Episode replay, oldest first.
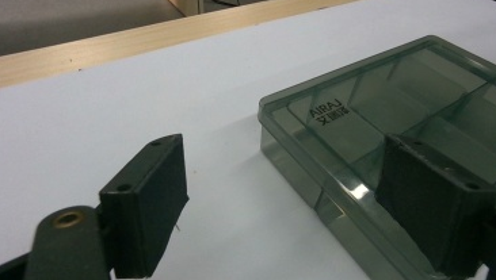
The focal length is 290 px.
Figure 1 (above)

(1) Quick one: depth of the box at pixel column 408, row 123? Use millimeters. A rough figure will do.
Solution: 192
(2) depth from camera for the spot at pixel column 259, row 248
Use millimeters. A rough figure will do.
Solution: 171
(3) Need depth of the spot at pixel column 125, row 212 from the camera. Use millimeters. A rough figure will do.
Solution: 67
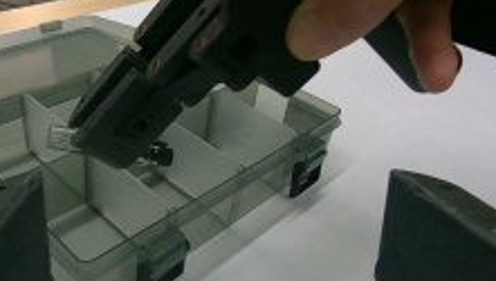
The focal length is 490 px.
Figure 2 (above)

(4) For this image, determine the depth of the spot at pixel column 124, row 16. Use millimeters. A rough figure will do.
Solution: 493
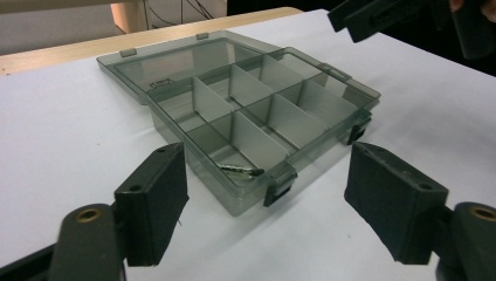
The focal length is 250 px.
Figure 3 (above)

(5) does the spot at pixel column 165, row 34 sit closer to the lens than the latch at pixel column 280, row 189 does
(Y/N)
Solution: N.
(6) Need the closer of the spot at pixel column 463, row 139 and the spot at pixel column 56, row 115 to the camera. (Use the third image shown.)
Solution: spot at pixel column 56, row 115
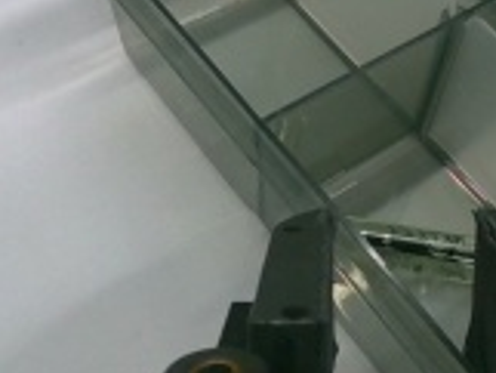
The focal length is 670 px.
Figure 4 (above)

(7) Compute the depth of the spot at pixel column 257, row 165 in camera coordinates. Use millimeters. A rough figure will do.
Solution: 126
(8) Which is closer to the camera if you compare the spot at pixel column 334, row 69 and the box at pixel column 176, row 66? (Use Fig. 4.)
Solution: box at pixel column 176, row 66
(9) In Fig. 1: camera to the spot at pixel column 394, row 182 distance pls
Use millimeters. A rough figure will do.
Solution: 93
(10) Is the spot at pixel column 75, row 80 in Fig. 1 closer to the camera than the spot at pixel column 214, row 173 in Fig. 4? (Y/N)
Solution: N.
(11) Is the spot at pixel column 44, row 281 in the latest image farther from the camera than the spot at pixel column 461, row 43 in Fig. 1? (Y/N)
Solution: N.
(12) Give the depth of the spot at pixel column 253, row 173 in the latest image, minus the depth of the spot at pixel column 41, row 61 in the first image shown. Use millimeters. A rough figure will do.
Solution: -184
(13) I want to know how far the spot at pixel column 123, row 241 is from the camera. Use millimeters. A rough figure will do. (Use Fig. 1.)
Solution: 69
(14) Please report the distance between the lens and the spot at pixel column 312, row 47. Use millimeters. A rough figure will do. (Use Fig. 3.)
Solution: 435
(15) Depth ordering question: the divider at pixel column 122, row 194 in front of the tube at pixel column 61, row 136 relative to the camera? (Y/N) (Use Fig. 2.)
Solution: N.
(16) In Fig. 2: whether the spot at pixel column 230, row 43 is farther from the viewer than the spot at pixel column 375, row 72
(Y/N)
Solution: N.
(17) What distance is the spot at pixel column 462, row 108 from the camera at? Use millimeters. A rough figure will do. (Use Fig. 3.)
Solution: 345
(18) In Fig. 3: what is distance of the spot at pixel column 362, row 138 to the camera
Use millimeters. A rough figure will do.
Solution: 274
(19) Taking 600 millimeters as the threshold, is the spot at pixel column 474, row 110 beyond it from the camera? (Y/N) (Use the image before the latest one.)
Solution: N.
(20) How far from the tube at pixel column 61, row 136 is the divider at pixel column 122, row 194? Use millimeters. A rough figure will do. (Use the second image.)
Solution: 63
